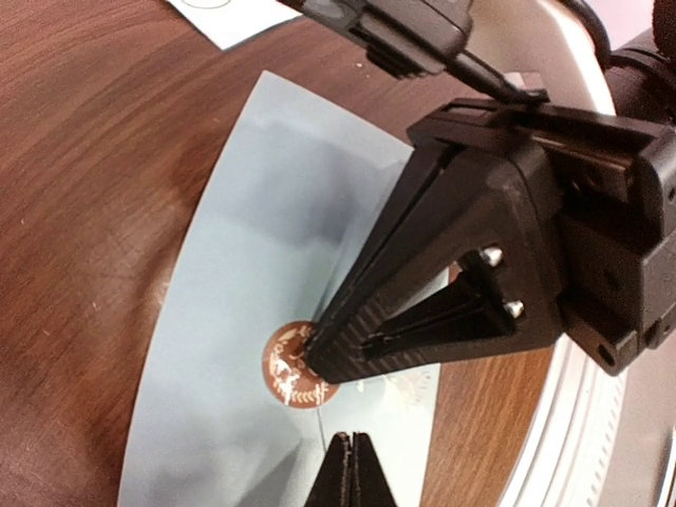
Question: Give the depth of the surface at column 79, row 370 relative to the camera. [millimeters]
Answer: 81 mm

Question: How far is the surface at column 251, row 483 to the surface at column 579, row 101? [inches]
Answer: 5.6 in

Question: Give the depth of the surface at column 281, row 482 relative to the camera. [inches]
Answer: 3.9 in

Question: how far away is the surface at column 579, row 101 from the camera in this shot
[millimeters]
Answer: 69 mm

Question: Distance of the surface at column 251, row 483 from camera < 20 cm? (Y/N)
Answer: Y

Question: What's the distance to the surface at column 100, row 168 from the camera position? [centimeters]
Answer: 9.8 cm

